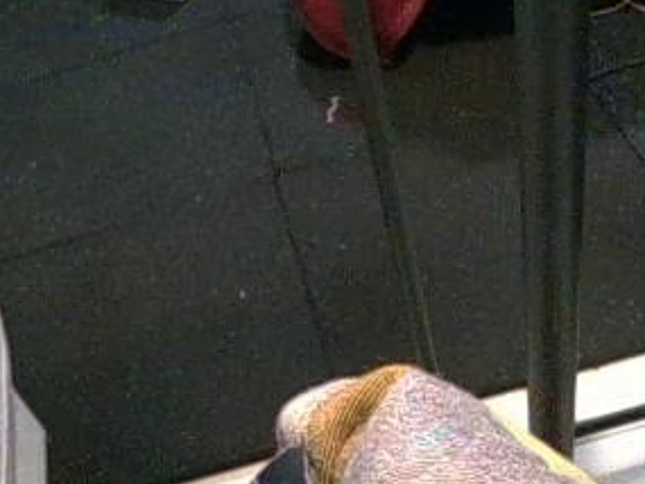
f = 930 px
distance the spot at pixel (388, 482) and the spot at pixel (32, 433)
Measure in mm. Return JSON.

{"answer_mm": 847}

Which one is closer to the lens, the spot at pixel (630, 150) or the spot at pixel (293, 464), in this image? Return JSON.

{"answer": "spot at pixel (293, 464)"}

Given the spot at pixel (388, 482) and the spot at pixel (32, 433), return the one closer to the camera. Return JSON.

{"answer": "spot at pixel (388, 482)"}

